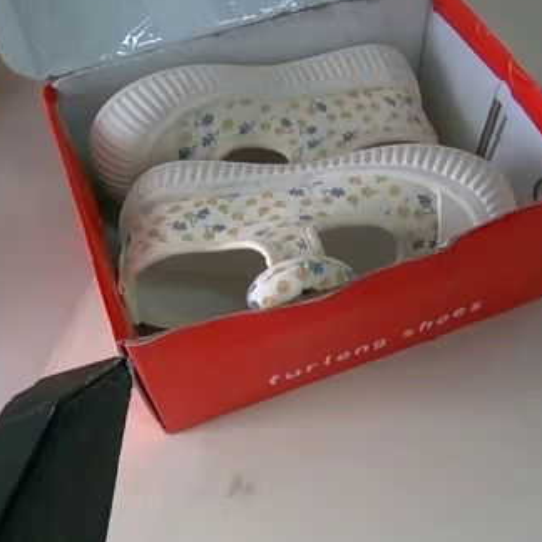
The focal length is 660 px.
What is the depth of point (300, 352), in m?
0.242
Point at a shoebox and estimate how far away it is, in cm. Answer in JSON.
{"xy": [86, 20], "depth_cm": 26.9}
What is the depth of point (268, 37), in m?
0.283
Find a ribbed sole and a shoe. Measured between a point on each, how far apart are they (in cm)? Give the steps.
Ribbed sole: pixel (141, 109), depth ≈ 26.1 cm
Shoe: pixel (345, 101), depth ≈ 28.4 cm
Gap in the image plane ≈ 8.4 cm
Depth gap = 28.4 - 26.1 = 2.3 cm
Total distance = √(gap in the image plane² + depth gap²) = √(8.4² + 2.3²) = 8.7 cm
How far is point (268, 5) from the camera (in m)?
0.276
